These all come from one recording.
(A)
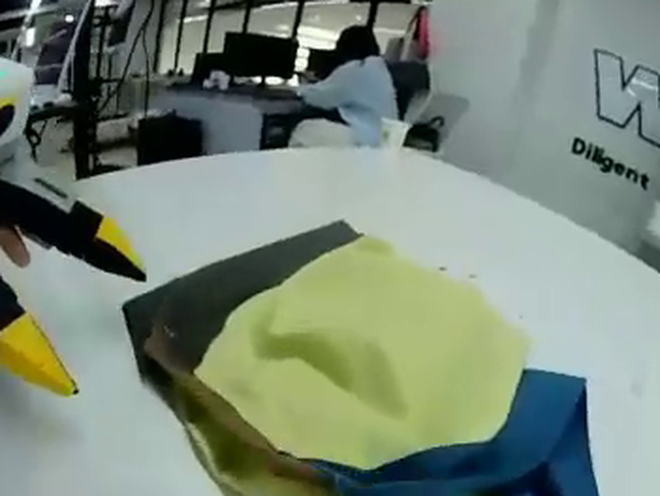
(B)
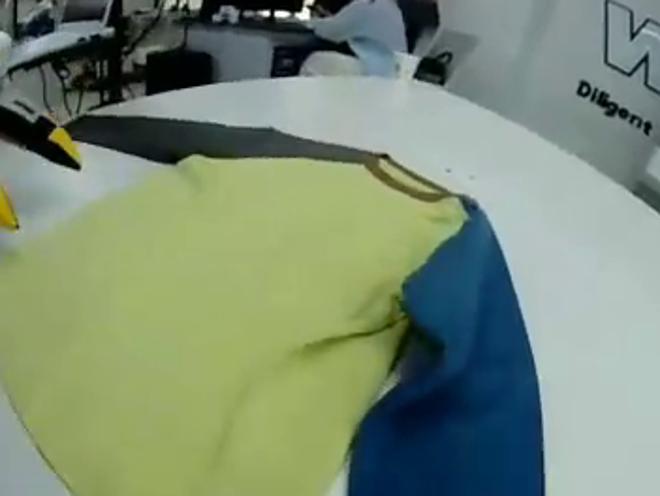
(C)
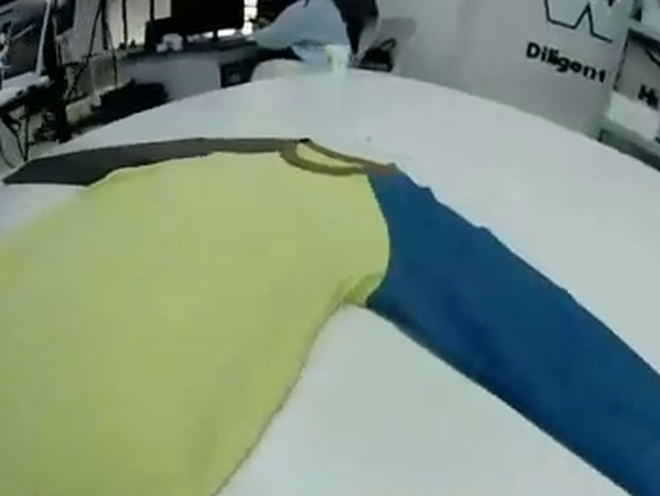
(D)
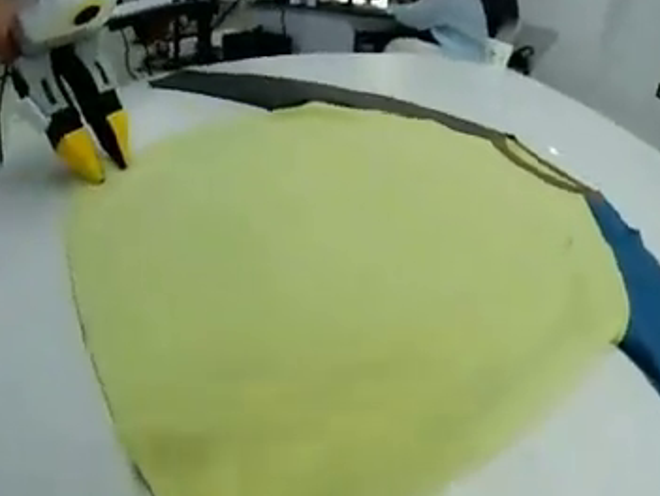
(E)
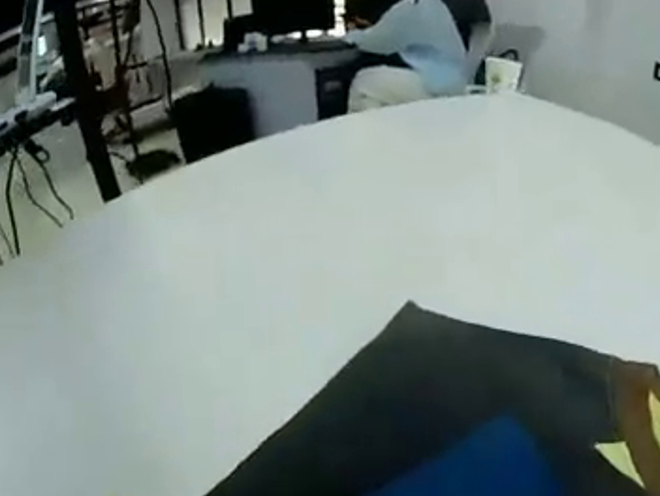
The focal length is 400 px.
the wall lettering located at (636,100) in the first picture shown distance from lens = 175 cm.
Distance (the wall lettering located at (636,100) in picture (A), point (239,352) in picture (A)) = 261 cm.
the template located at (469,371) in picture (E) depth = 16 cm.
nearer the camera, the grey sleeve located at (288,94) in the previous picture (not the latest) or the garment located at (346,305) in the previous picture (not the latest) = The garment.
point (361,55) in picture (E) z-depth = 182 cm.
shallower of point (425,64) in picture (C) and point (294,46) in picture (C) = Point (294,46) in picture (C).
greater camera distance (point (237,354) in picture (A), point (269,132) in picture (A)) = Point (269,132) in picture (A).
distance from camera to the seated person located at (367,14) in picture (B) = 188 cm.
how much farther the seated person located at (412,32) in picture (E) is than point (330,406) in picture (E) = 147 cm.
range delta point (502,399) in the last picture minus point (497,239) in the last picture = -11 cm.
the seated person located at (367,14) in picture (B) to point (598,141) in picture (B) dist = 157 cm.
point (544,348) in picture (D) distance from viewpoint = 18 cm.
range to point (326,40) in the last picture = 222 cm.
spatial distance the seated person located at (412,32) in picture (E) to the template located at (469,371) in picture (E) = 183 cm.
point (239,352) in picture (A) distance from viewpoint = 23 cm.
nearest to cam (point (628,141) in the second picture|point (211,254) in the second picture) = Point (211,254) in the second picture.
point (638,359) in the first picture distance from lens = 32 cm.
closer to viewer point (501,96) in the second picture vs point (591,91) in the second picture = Point (591,91) in the second picture.
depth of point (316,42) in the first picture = 391 cm.
